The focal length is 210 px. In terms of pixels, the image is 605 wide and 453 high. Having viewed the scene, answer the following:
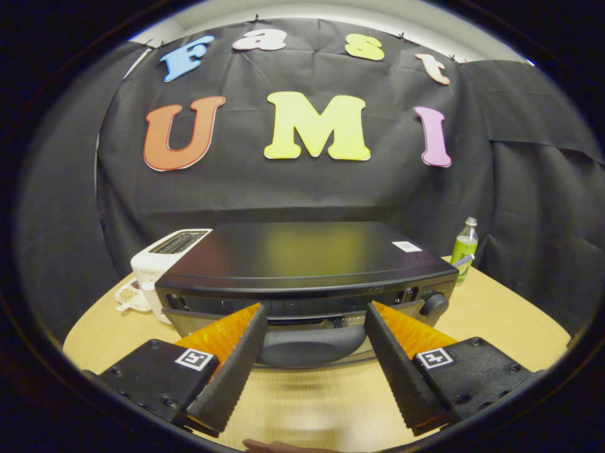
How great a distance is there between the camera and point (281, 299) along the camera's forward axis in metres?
0.156

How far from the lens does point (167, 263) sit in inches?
9.73

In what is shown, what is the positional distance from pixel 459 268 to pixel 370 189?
0.357 metres

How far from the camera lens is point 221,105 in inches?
19.92

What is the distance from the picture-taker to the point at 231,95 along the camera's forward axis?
1.664 feet

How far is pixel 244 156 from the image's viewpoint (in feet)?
1.746

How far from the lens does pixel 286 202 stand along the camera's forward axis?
0.557m

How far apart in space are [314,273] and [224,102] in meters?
0.652

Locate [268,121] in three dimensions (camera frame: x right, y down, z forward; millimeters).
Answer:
(-106, -354, 531)

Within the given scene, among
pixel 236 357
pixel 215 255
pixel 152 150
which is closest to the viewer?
pixel 236 357

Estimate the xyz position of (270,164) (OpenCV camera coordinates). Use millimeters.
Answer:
(-89, -196, 543)

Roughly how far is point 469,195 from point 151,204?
1152mm

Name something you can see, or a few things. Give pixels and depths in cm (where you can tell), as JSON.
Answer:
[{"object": "white slot toaster", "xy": [169, 255], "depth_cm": 27.9}, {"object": "green bottle", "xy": [465, 248], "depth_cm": 35.5}, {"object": "round wooden table", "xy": [494, 327]}, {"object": "wide dark handle", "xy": [311, 347]}, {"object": "control knob", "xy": [434, 304], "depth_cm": 16.0}, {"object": "black toaster oven", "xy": [311, 257], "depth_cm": 21.7}]

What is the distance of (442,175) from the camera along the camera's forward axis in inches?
23.72

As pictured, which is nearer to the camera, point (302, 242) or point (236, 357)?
point (236, 357)

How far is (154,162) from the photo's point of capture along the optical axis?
494mm

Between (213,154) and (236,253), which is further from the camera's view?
(213,154)

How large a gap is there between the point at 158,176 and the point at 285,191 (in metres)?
0.406
